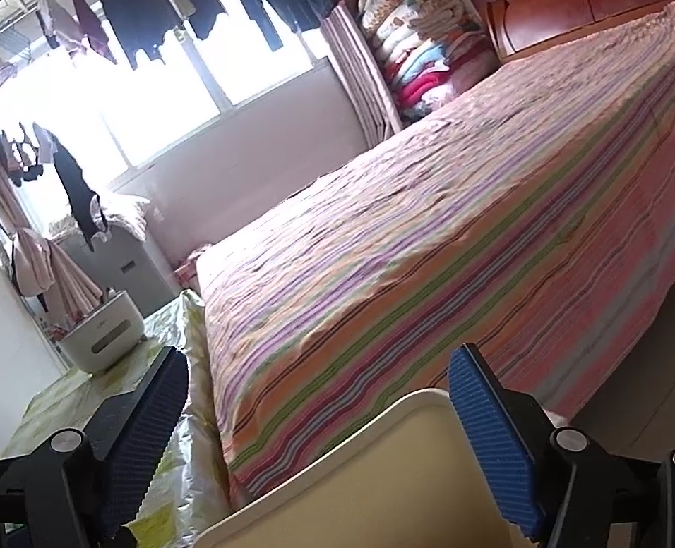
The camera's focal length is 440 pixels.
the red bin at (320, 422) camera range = Not in the image
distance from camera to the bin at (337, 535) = 0.3 metres
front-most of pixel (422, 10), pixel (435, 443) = Pixel (435, 443)
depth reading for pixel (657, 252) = 0.6 metres
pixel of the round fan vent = Can't see any round fan vent
